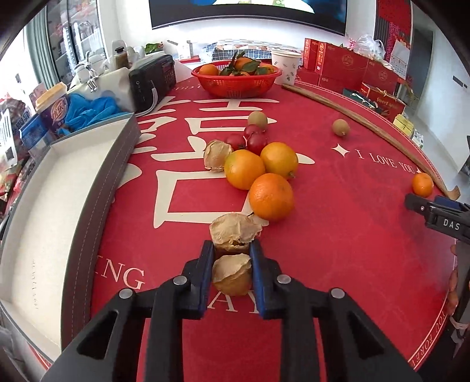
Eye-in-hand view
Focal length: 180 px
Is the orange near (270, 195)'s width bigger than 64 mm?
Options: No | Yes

No

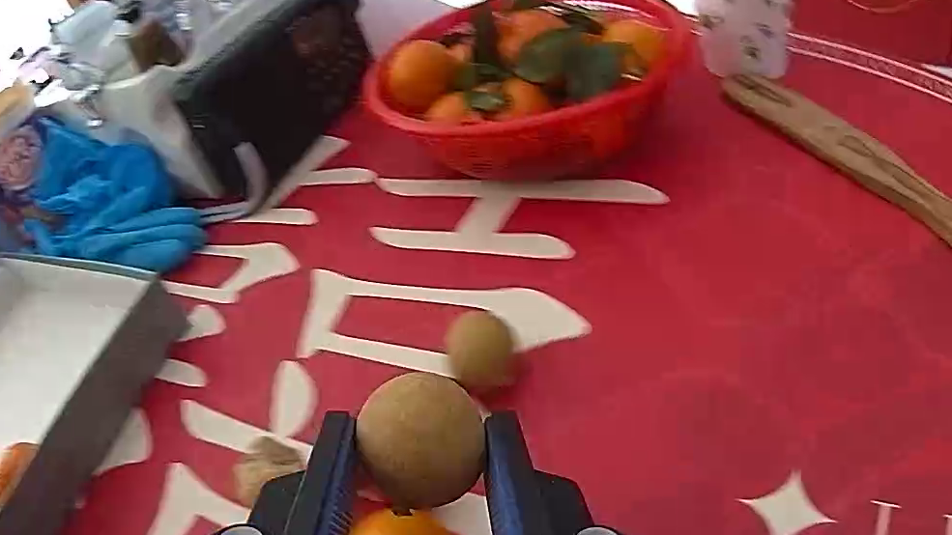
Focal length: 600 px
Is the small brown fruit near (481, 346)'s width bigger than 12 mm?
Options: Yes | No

Yes

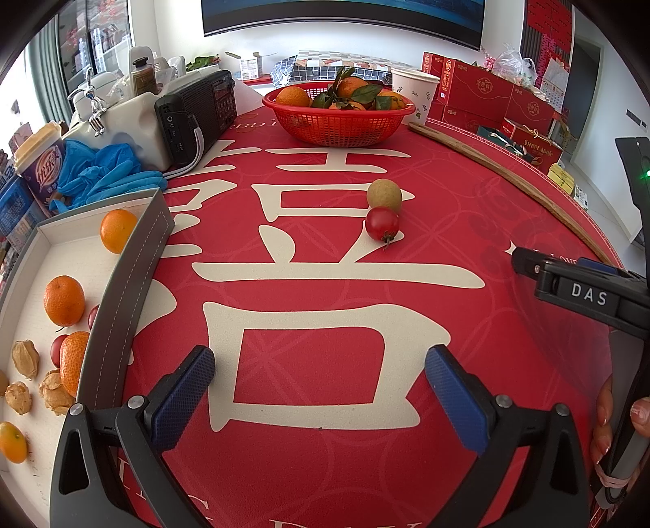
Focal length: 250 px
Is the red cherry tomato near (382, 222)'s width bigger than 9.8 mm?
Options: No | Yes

Yes

